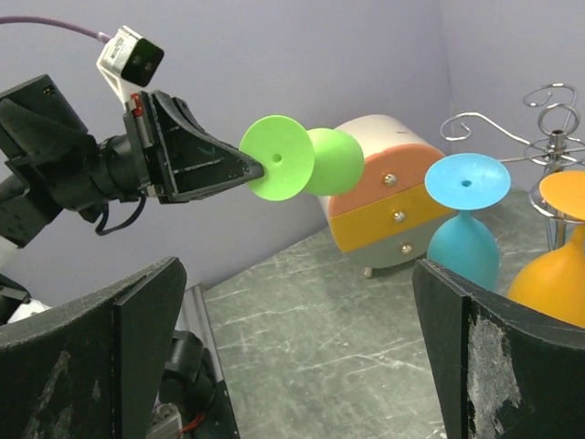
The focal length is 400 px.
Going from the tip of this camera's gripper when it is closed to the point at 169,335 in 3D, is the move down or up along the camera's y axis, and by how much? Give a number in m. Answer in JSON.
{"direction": "down", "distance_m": 0.021}

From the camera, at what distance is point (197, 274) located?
90.2 cm

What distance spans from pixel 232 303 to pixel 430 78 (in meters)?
0.661

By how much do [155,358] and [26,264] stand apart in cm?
78.0

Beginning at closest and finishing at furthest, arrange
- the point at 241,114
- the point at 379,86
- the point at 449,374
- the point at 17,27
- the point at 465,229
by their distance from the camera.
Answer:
the point at 449,374, the point at 465,229, the point at 17,27, the point at 241,114, the point at 379,86

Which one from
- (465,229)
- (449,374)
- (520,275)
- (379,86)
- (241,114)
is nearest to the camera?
(449,374)

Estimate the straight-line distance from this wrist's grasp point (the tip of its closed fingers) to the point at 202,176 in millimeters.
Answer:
240

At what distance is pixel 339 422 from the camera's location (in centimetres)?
56.6

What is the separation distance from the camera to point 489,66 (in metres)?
0.762

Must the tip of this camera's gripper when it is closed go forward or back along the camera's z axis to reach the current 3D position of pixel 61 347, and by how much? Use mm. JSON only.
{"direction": "back", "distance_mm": 70}

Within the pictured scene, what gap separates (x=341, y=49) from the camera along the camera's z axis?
0.778 meters

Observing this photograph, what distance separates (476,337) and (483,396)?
13 millimetres

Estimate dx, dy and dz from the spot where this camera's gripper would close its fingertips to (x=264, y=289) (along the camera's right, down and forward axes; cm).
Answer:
(-6.0, 12.8, 68.8)

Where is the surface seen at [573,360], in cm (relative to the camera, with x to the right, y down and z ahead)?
(4.1, 2.1, 5.6)

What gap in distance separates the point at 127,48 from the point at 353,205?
1.326 feet

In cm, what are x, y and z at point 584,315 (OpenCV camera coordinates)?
(25.5, 8.4, 33.0)

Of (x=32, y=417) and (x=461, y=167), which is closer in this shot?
(x=32, y=417)

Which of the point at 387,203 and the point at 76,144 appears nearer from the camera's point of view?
the point at 76,144

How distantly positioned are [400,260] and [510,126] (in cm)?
36.3

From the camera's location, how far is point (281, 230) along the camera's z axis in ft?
3.028

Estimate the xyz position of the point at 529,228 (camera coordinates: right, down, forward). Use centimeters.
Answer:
(44.8, 1.6, 72.3)

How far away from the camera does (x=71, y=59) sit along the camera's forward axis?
0.641 m

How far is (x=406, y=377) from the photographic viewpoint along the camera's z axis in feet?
1.915

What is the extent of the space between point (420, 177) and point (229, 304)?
0.465 metres

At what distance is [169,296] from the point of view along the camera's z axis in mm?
135

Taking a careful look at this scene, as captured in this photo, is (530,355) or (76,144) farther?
(76,144)

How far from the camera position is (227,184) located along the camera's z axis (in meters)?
0.361
